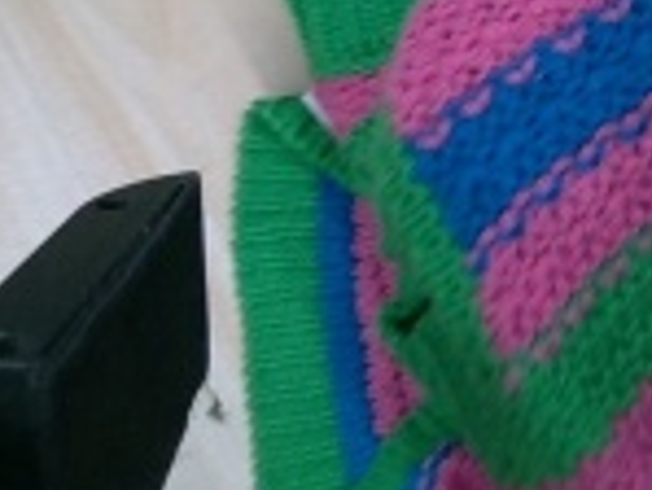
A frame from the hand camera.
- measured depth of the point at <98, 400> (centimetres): 7.4
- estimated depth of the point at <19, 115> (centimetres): 20.7
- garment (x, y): <649, 207>
